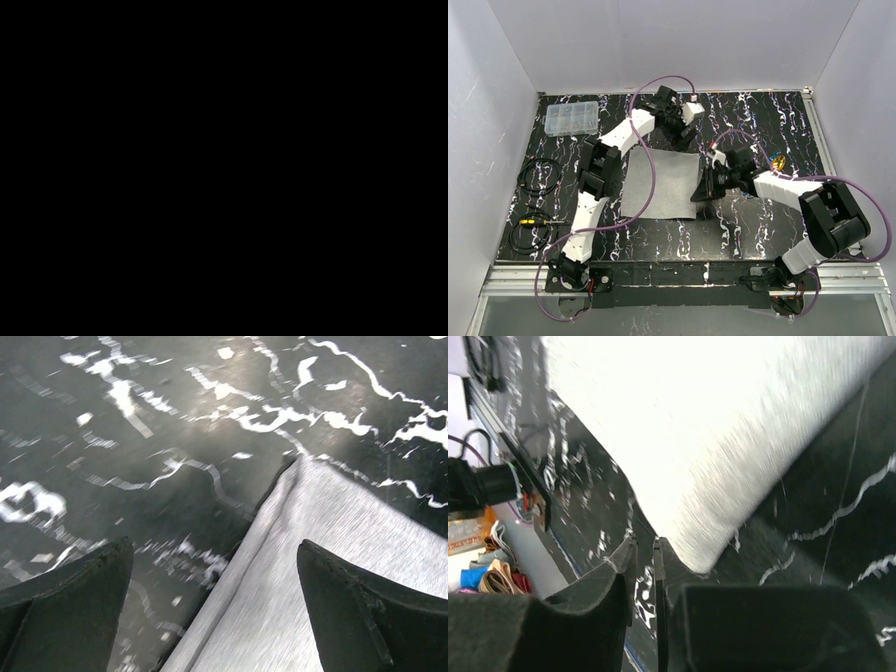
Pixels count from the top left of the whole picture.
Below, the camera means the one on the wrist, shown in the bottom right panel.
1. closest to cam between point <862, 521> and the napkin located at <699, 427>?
Point <862, 521>.
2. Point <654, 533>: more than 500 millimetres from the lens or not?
Nope.
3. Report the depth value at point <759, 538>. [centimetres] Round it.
18 centimetres.
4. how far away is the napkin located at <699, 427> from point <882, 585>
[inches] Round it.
5 inches.
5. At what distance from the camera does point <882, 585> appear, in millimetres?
135 millimetres.
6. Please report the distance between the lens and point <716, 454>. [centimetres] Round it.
17 centimetres.
